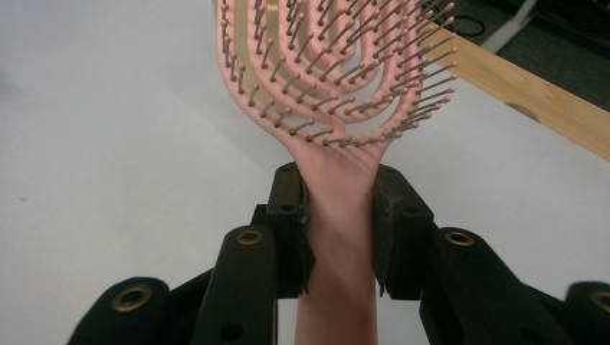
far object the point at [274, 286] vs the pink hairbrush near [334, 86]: pink hairbrush near [334, 86]
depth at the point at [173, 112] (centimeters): 29.4
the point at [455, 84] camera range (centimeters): 33.1
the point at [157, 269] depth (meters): 0.222
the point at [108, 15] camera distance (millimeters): 362
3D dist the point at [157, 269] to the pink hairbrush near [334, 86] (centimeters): 20.1
